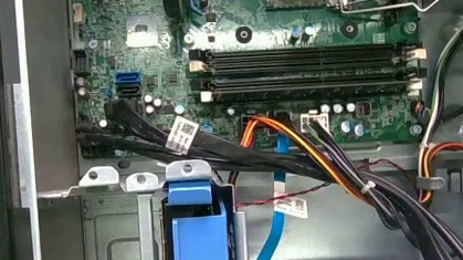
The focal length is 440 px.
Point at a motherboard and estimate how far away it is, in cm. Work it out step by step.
Pixel: (209, 21)
Edges: (72, 30), (419, 30)
Apparent size = 419 - 72 = 347 px
Real size: about 24.5 cm
Depth = focal length * real size / apparent size = 440 * 24.5 / 347 = 31.1 cm
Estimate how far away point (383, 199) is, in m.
0.255
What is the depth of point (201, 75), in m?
0.303
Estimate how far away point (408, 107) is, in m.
0.311
